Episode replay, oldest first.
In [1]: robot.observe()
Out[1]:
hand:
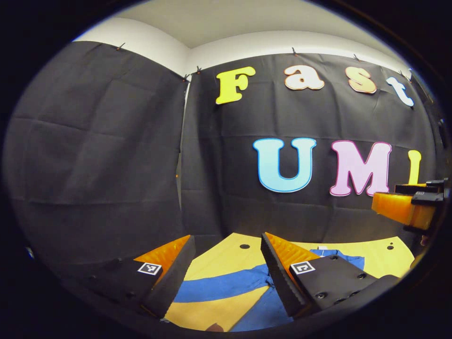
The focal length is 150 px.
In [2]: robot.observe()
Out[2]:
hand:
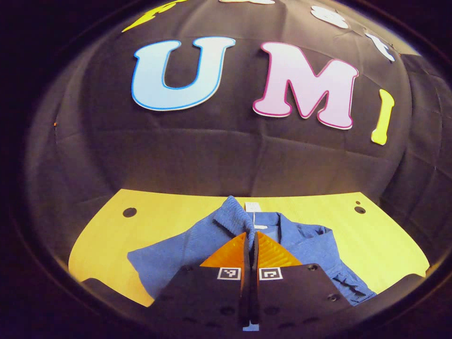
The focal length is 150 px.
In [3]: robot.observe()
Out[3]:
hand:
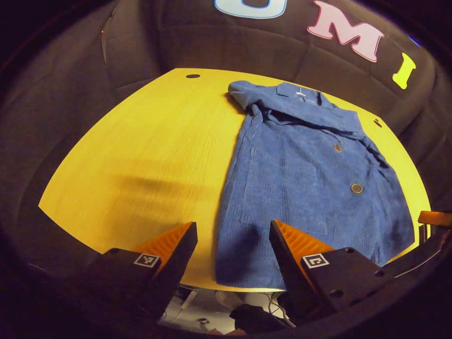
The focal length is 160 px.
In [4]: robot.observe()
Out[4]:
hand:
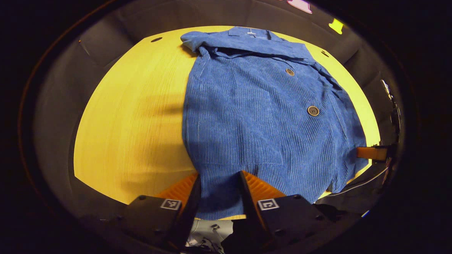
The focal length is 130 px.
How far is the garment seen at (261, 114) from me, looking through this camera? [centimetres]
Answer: around 17.2 centimeters
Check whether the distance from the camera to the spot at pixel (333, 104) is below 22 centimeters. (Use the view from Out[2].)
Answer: no
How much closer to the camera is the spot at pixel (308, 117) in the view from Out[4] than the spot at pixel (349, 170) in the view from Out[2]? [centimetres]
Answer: 29.2 centimeters
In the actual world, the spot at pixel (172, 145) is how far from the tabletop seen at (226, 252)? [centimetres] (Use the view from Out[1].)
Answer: around 81.8 centimeters
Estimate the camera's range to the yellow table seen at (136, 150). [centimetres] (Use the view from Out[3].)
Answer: around 23.6 centimeters
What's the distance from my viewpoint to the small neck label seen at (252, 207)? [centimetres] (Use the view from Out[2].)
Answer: around 47.5 centimeters
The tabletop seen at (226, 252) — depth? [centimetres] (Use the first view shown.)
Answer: around 64.9 centimeters
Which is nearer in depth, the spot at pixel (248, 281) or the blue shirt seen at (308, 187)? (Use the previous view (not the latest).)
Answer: the spot at pixel (248, 281)
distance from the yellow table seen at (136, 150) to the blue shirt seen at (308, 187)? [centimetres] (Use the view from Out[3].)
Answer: around 27.5 centimeters
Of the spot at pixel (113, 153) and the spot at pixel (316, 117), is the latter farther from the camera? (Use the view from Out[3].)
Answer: yes
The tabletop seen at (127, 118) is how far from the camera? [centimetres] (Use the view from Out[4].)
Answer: around 16.7 centimeters
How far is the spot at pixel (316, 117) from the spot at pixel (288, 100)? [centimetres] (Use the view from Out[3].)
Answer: around 12.5 centimeters
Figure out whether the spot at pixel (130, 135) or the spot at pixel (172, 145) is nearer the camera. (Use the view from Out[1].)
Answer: the spot at pixel (130, 135)
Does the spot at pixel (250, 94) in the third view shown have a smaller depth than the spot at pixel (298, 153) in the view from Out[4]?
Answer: no
